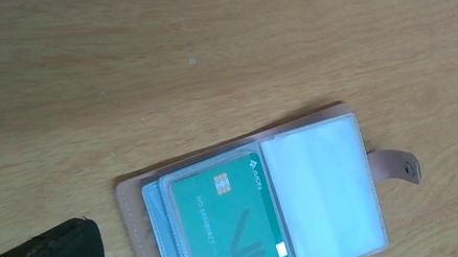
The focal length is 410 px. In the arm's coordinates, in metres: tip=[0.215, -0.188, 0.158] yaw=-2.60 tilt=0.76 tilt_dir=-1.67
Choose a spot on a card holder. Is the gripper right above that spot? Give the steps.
Card holder: pixel (300, 176)
Going straight down, the gripper lands at: (164, 193)
Gap right in the image ≈ 0.083 m
Gap up in the image ≈ 0.008 m
Image right, in the arm's axes = (cos(yaw), sin(yaw)) = (cos(-2.60), sin(-2.60)) = (-0.857, -0.516)
Image up, in the arm's axes = (-sin(yaw), cos(yaw)) = (0.516, -0.857)
Move = gap right × image right + gap up × image up = 0.083 × (-0.857, -0.516) + 0.008 × (0.516, -0.857) = (-0.067, -0.050) m
New position = tip + move = (0.215, -0.188) + (-0.067, -0.050) = (0.148, -0.238) m
Length of the move = √((-0.067)² + (-0.050)²) = 0.084 m
Lined up (within 0.02 m)? 0.084 ≥ 0.02, so no
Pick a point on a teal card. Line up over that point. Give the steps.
Teal card: pixel (237, 248)
Going straight down, the gripper lands at: (164, 193)
Gap right in the image ≈ 0.043 m
Gap up in the image ≈ -0.032 m
Image right, in the arm's axes = (cos(yaw), sin(yaw)) = (cos(-2.60), sin(-2.60)) = (-0.857, -0.516)
Image up, in the arm's axes = (-sin(yaw), cos(yaw)) = (0.516, -0.857)
Move = gap right × image right + gap up × image up = 0.043 × (-0.857, -0.516) + (-0.032) × (0.516, -0.857) = (-0.053, 0.005) m
New position = tip + move = (0.215, -0.188) + (-0.053, 0.005) = (0.162, -0.183) m
Length of the move = √((-0.053)² + 0.005²) = 0.053 m
Lined up before moving (within 0.02 m)? 0.053 ≥ 0.02, so no
